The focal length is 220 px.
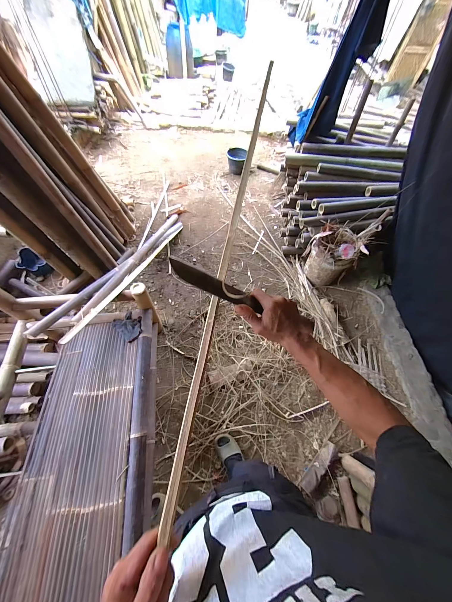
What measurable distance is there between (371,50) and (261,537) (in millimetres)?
2445

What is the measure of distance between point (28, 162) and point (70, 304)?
0.74 m

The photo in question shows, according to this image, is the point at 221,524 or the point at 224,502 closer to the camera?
the point at 221,524

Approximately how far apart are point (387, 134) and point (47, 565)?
10.529 ft

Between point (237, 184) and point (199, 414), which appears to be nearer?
point (199, 414)

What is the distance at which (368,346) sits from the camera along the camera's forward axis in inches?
59.76

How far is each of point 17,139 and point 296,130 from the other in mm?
2253

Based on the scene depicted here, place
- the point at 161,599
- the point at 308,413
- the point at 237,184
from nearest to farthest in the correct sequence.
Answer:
the point at 161,599, the point at 308,413, the point at 237,184

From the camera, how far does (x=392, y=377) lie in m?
1.43

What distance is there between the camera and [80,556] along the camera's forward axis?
0.74m

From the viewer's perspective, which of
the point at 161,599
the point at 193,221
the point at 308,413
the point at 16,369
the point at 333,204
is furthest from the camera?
the point at 193,221

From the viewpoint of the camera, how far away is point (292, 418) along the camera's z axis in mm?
1299

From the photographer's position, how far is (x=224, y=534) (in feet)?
1.07

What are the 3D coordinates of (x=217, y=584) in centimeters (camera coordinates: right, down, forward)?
(-1.0, 34.6, 26.7)

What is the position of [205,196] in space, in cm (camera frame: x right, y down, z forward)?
(-22.2, -110.4, 231.7)

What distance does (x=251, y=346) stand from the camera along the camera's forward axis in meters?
1.50

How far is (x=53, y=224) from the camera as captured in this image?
134.2 cm

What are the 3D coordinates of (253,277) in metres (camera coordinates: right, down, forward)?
(0.229, -0.195, 1.823)

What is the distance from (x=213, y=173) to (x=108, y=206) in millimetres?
1367

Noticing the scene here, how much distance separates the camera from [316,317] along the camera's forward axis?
158.7cm

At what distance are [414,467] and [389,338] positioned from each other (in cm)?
153.2

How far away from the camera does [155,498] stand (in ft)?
3.35

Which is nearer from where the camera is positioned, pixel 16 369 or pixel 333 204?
pixel 16 369
